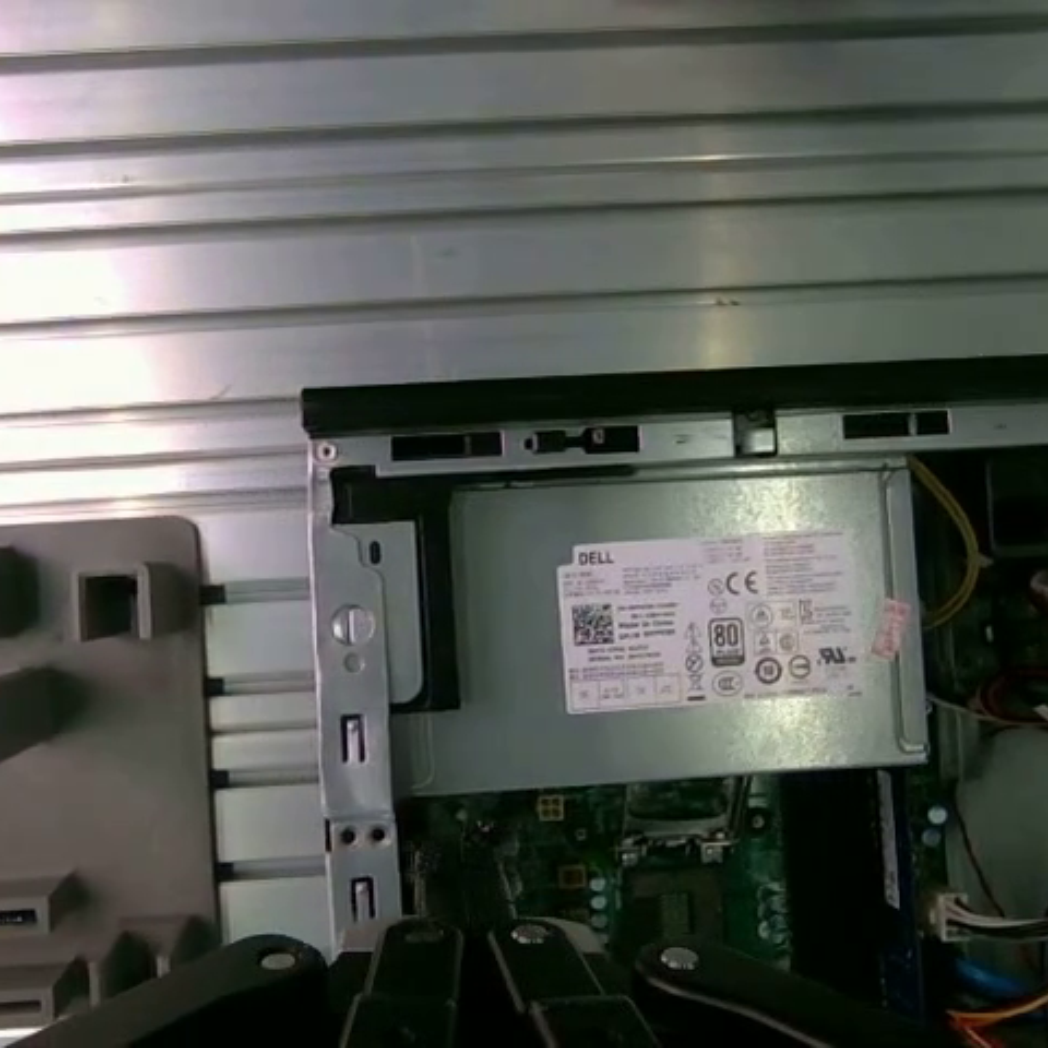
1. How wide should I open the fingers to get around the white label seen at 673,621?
4.1 cm
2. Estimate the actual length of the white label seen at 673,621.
7.6 cm
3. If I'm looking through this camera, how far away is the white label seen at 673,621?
21.9 cm
